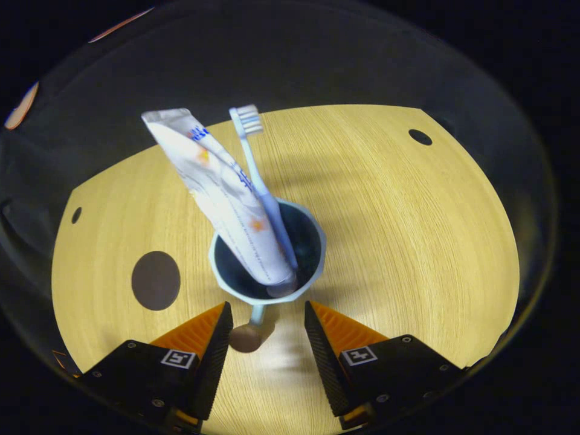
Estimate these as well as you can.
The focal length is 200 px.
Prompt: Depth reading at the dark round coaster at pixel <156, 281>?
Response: 7.9 inches

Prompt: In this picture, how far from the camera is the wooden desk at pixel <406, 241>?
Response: 8.3 inches

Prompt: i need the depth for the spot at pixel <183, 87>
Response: 8.7 inches

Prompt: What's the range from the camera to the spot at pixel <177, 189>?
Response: 10.6 inches

